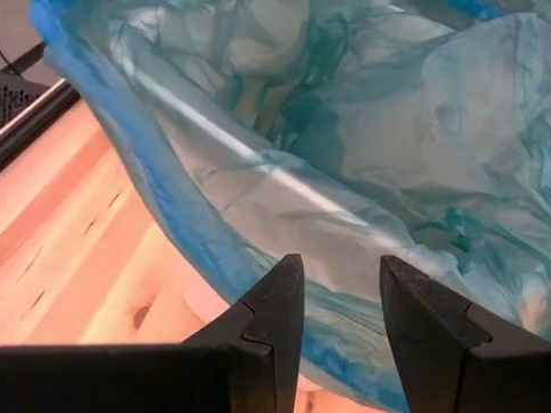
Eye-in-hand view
I'd like the distance from the camera to the surface at column 460, row 165. Reply in plain English.
=> The depth is 18.6 centimeters.
I'd like the distance from the camera to the surface at column 72, row 98. Reply in plain English.
=> The depth is 53.5 centimeters.
I'd like the distance from the camera to the surface at column 220, row 369. Reply in plain English.
=> The depth is 3.6 centimeters.
I'd like the distance from the camera to the surface at column 224, row 143. Reply in plain English.
=> The depth is 14.0 centimeters.
